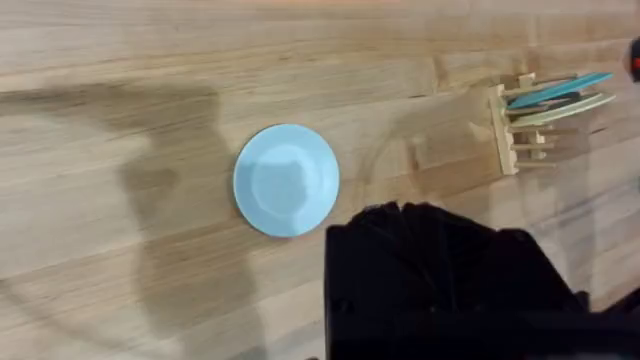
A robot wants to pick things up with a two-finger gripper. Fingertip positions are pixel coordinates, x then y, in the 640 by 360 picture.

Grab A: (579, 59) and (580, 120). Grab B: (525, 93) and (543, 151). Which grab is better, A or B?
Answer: A

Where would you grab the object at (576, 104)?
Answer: [[583, 112], [584, 68]]

